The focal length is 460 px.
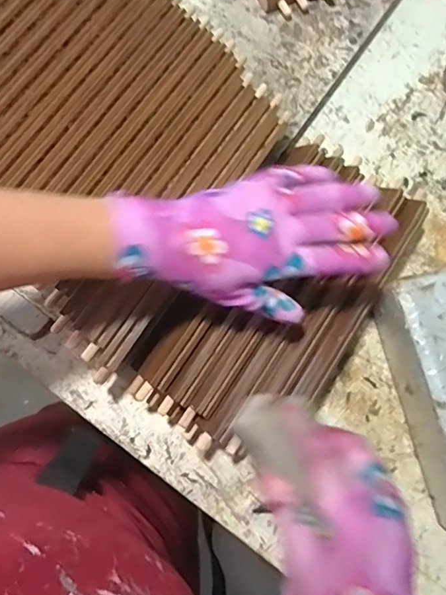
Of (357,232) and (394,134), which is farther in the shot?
(394,134)

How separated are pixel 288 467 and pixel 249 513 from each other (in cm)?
13.9

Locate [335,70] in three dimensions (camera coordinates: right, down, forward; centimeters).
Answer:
(11.7, -23.6, 47.0)

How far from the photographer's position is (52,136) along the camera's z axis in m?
0.39

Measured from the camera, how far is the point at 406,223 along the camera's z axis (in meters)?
0.42

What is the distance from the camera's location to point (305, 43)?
471 millimetres

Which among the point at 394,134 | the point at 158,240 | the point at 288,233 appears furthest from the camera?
the point at 394,134

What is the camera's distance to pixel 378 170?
474mm

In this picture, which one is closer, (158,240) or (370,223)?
(158,240)

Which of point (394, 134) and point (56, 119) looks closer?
point (56, 119)

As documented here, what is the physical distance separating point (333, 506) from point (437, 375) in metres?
0.16

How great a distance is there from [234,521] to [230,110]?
0.35 m

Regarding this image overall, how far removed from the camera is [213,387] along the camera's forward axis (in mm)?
382

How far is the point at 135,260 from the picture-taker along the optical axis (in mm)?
293

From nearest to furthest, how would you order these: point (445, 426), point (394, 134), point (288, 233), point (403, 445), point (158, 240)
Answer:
point (158, 240)
point (288, 233)
point (445, 426)
point (403, 445)
point (394, 134)

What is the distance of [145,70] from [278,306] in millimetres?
245

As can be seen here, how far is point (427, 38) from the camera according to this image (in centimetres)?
50.4

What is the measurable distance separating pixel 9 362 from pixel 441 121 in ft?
4.01

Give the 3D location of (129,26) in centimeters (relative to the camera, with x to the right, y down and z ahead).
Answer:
(-8.8, -25.3, 40.8)

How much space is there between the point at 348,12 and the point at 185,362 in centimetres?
40.8

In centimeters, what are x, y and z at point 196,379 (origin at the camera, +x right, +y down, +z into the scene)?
(-2.2, 6.6, 38.3)

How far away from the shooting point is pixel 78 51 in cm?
40.2

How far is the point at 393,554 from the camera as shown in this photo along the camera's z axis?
26.5cm
